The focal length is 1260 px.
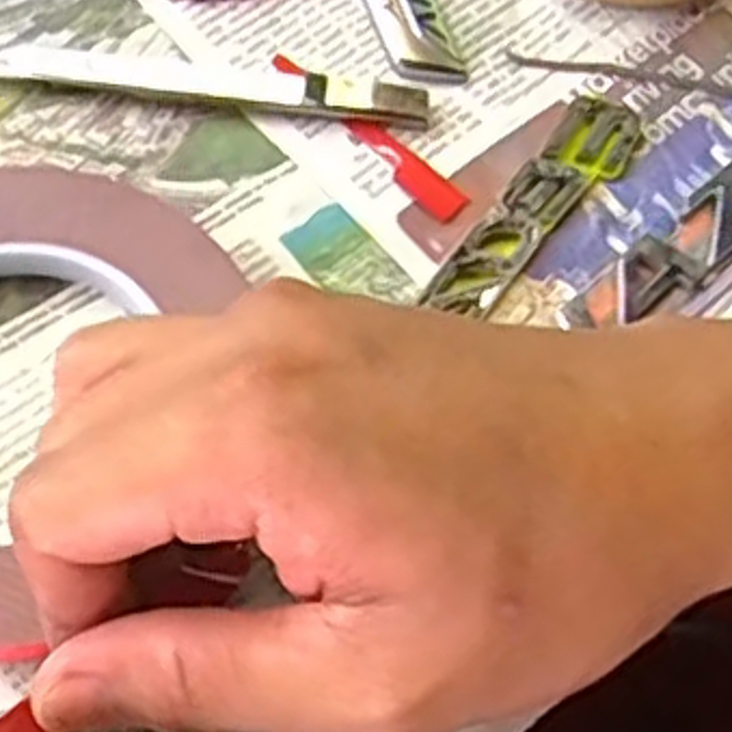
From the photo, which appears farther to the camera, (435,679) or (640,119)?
(640,119)

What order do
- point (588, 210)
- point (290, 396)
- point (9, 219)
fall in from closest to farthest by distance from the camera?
point (290, 396), point (9, 219), point (588, 210)

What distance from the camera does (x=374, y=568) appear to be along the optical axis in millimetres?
214

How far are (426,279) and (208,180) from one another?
6.7 cm

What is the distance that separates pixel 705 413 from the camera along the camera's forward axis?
0.24 meters

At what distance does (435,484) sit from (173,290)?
13.0 cm

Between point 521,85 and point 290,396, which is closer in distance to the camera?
point 290,396

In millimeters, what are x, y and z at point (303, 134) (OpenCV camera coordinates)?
(-18, -67, 363)

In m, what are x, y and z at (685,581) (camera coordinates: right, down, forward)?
(0.057, 0.039, 0.232)

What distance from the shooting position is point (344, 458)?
210mm

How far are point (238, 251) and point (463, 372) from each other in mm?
131

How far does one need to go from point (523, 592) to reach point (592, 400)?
0.125ft

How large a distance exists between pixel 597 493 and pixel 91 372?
0.11m

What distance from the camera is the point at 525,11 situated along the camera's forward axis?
0.40 metres

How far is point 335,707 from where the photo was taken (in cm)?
22.1

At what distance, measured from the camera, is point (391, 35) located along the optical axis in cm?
38.1

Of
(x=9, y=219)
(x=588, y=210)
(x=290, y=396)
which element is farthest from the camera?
(x=588, y=210)

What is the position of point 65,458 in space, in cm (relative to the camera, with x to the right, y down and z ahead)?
(-5.4, 1.7, 22.5)

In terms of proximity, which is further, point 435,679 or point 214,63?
point 214,63

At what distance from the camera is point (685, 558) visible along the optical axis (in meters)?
0.23

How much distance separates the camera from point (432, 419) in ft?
0.71

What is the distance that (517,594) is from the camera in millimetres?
219

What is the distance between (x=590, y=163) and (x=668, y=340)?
4.86 inches
